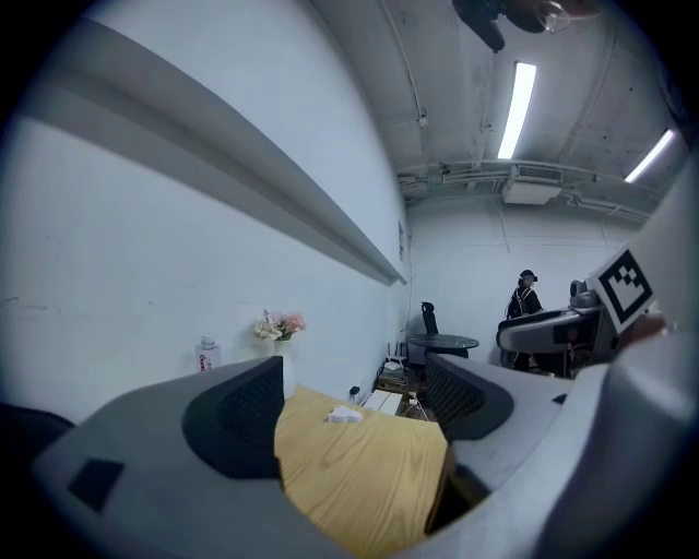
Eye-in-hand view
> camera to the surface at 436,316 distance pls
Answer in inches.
99.9 in
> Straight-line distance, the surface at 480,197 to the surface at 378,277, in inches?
110.7 in
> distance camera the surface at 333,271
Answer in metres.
0.957 m
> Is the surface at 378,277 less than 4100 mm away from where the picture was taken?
Yes
